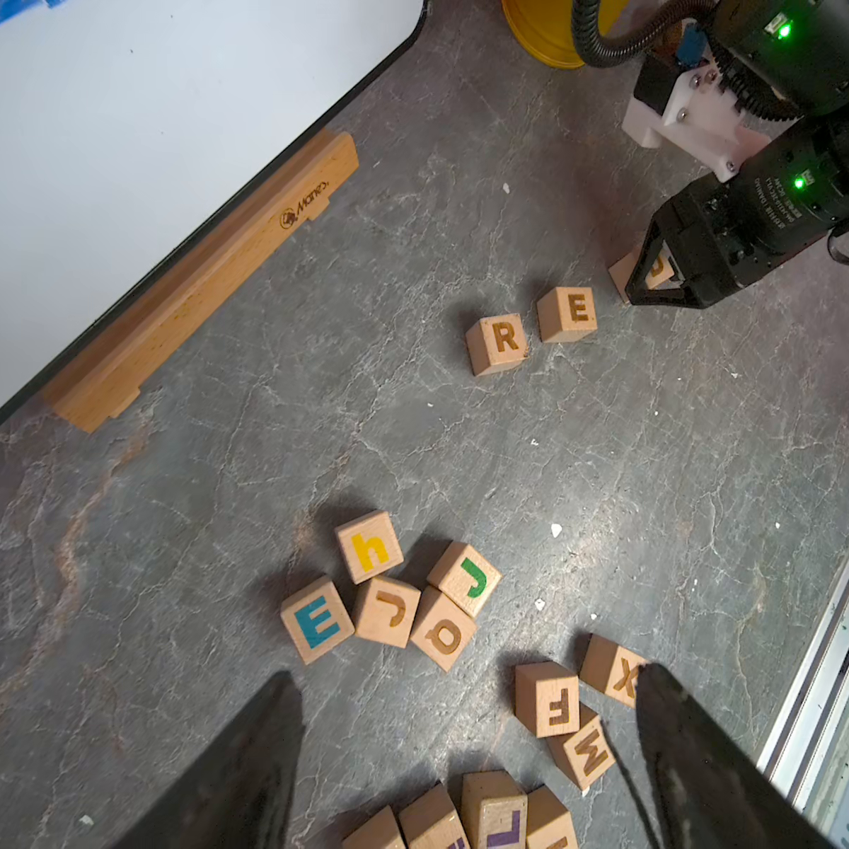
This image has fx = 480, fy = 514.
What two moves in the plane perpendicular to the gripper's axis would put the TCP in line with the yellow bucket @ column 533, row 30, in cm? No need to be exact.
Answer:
5 centimeters right; 18 centimeters up
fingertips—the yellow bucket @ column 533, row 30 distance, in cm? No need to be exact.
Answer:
around 44 centimeters
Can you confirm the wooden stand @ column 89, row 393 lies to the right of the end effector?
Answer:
no
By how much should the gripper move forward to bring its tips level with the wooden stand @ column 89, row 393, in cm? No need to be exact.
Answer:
around 13 centimeters
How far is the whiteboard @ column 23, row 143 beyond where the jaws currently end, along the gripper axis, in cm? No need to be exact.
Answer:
around 12 centimeters
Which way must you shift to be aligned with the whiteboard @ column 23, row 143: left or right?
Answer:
left
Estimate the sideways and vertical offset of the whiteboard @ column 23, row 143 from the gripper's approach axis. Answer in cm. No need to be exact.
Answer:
15 centimeters left; 9 centimeters up
